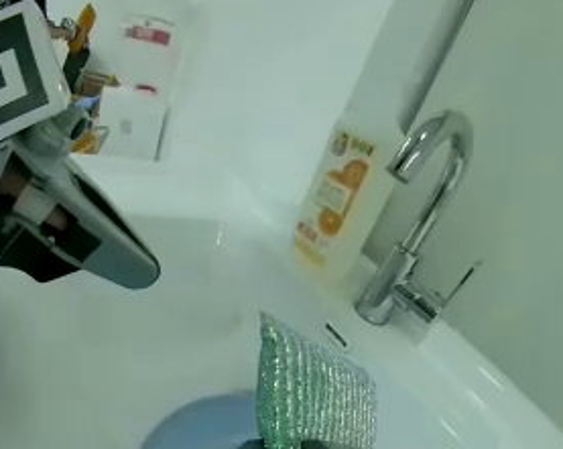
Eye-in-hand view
From where the picture was taken, point (490, 141) is about 43 cm away.
Between point (129, 66) and point (531, 234), the distance is 153 cm.
Point (531, 234) sits 36 cm from the camera.
distance from point (490, 141) to point (202, 281) is roughly 53 cm
In this photo, of point (202, 281) and point (183, 63), the more distant one is point (183, 63).
Point (129, 66) is at a depth of 126 cm.
The 3D distance between point (139, 41) and point (433, 55) comes to 121 cm.
